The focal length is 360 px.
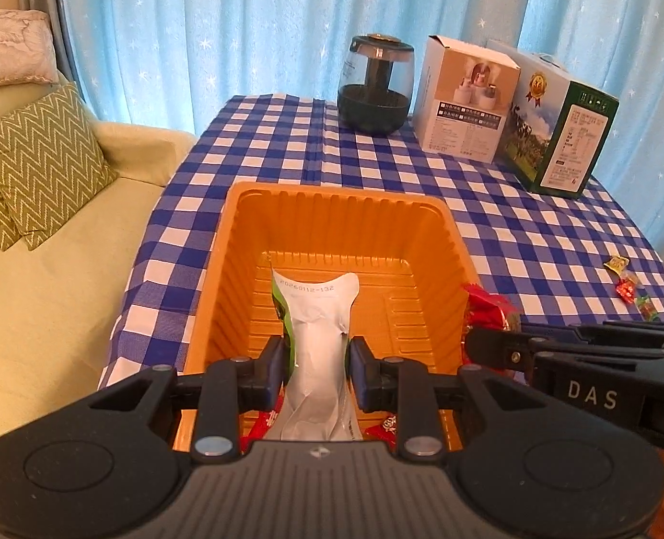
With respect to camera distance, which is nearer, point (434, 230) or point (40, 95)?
point (434, 230)

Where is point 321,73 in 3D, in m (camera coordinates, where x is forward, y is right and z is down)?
(0.799, -0.023, -0.490)

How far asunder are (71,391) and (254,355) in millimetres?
565

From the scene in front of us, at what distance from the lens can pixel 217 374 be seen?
3.50 inches

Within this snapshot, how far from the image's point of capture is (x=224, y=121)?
0.56 m

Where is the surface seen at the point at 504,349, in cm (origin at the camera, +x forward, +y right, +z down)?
(16.0, 8.5, 4.0)

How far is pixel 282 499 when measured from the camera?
48mm

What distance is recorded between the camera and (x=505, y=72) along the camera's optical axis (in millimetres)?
450

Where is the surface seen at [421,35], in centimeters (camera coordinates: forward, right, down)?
(70.9, 22.1, -56.1)

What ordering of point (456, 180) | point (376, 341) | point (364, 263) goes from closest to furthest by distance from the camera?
point (376, 341) → point (364, 263) → point (456, 180)

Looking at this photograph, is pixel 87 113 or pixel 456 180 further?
pixel 87 113

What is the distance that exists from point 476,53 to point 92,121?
1.11 meters

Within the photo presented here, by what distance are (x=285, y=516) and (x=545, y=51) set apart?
932mm

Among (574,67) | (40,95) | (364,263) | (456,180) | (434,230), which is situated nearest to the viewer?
(434,230)

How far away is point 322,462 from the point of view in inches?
2.26

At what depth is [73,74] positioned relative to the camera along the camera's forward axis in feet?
2.85

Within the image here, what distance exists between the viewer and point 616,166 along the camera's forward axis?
72.8 cm

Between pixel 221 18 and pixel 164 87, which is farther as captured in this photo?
pixel 164 87

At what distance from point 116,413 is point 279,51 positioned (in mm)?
937

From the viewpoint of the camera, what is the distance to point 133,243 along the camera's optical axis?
799 mm

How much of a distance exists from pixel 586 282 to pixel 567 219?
13.0 centimetres

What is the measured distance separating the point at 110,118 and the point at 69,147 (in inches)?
12.65

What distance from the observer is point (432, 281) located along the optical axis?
327 mm
